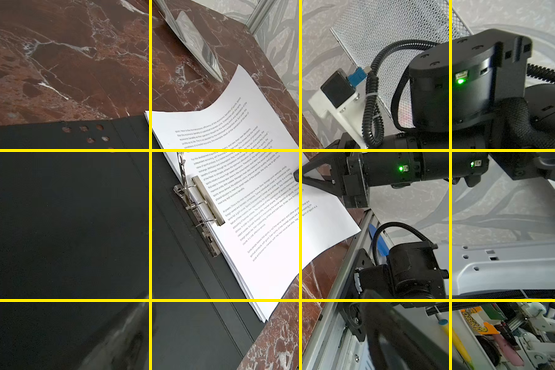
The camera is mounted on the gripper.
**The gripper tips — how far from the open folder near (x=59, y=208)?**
roughly 20.5 centimeters

